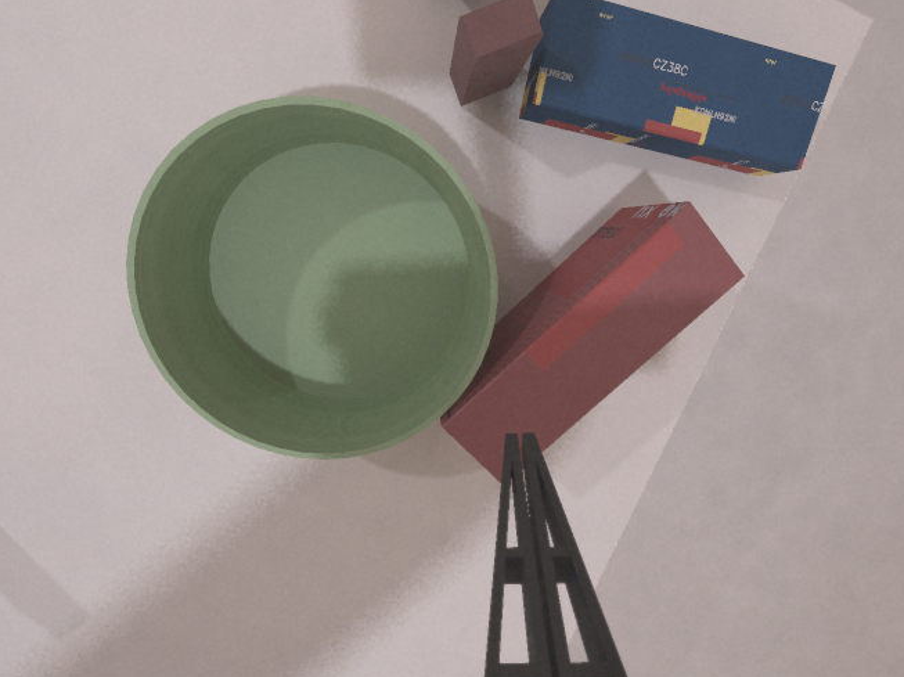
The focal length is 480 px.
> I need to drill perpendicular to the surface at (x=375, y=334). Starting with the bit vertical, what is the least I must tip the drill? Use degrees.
0
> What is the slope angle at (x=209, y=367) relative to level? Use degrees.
86
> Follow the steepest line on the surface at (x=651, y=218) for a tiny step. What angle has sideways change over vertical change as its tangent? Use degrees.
0
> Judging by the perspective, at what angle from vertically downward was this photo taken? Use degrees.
13
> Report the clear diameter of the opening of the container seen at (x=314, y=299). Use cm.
10.9
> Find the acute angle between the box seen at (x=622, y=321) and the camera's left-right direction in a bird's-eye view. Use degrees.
43
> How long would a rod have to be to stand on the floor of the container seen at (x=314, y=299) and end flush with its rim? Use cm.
4.6
